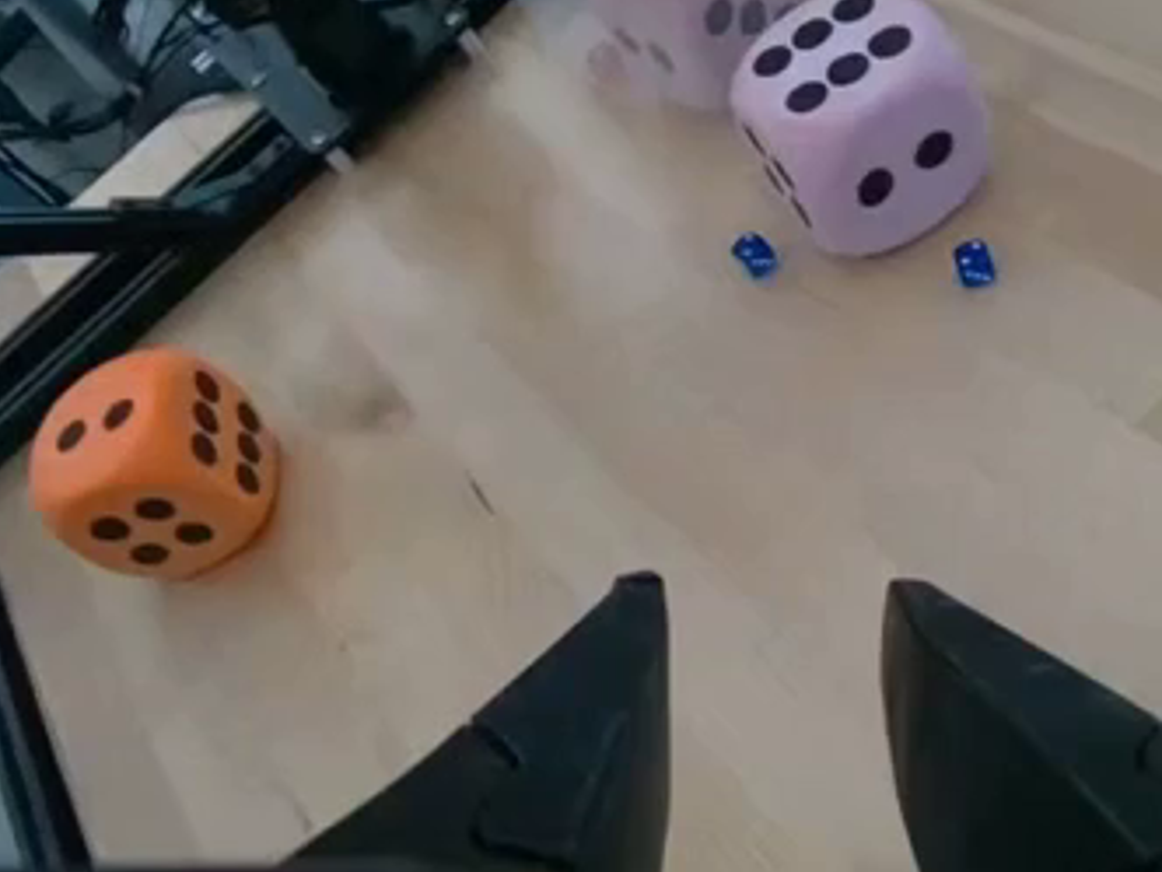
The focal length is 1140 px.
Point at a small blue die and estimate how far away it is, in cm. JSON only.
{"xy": [978, 267], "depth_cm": 45.4}
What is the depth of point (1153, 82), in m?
0.474
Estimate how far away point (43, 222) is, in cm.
62.0
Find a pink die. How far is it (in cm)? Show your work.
Pixel: (862, 110)
Edge pixels: (794, 10), (936, 223)
Size in the image = √((936 - 794)² + (223 - 10)²) = 256 px
Physical size ≈ 10.4 cm
Distance from the camera = focal length × physical size / size in the image = 1140 × 10.4 / 256 = 46.3 cm
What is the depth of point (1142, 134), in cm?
46.3
